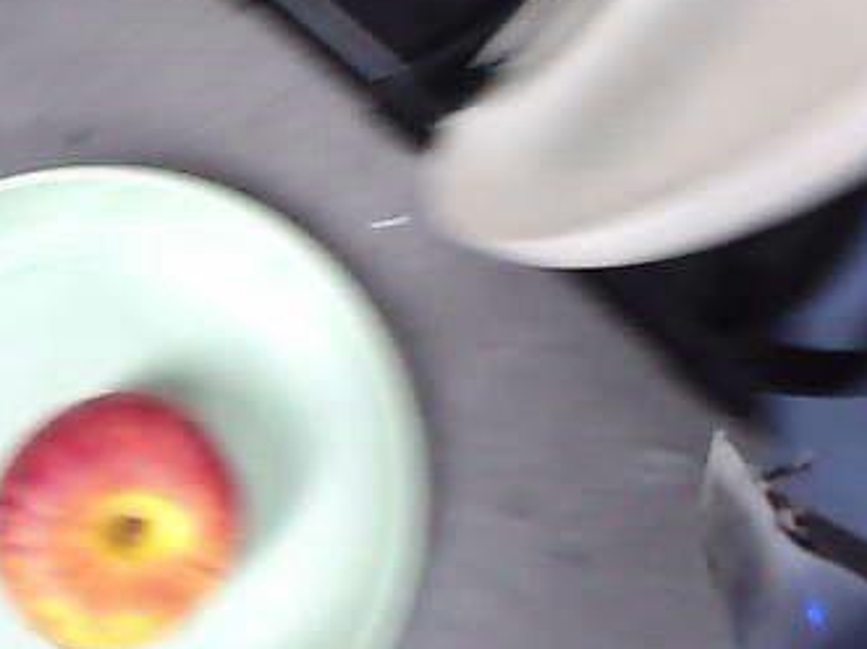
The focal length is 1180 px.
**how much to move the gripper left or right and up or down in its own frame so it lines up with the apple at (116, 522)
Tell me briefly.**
Shift 5.0 centimeters left and 10.1 centimeters down.

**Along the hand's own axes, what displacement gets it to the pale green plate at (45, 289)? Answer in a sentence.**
It's 8.3 centimeters left, 6.8 centimeters down and 23.2 centimeters forward in the gripper's frame.

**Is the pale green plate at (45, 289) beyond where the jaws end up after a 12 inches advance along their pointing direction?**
no

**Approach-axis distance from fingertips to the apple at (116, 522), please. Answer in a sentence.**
Along the gripper's pointing direction, the apple at (116, 522) lies ahead of the fingertips by 14.9 centimeters.

